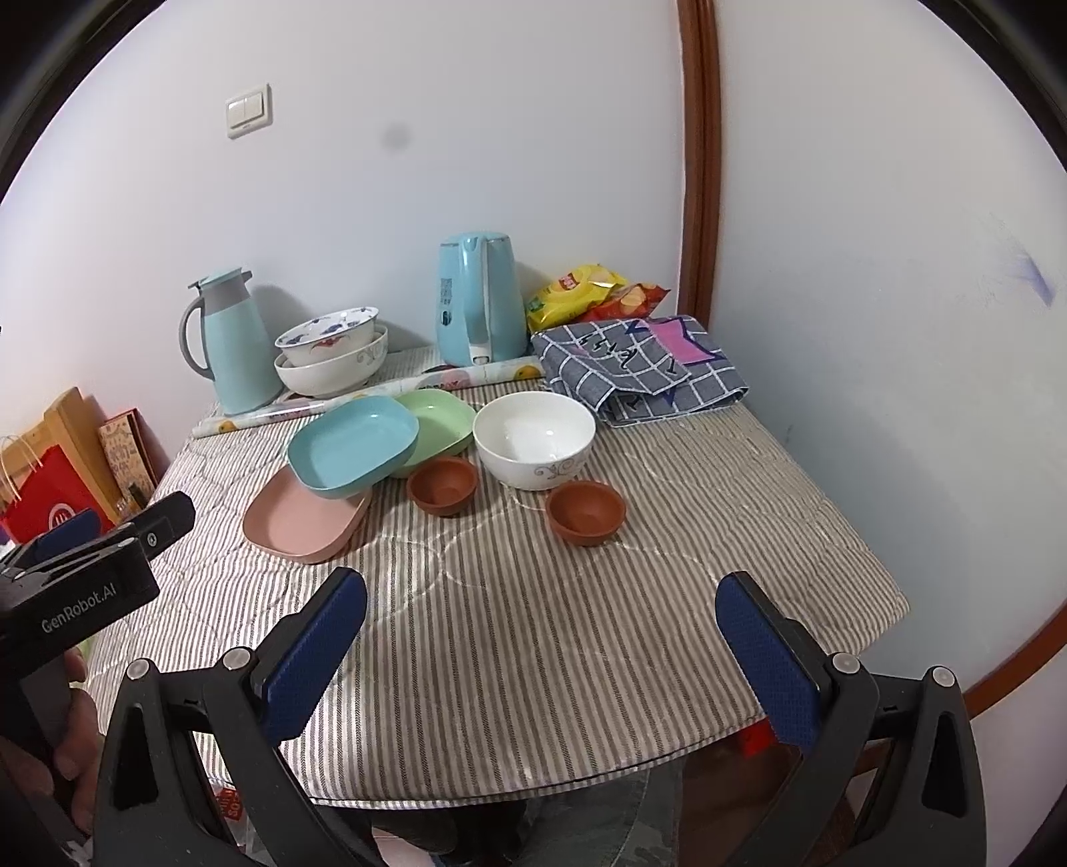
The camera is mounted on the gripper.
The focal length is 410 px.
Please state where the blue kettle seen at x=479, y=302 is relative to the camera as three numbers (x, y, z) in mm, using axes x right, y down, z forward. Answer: (-82, -198, 508)
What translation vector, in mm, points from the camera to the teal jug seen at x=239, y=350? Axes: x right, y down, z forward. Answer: (-486, -166, 512)
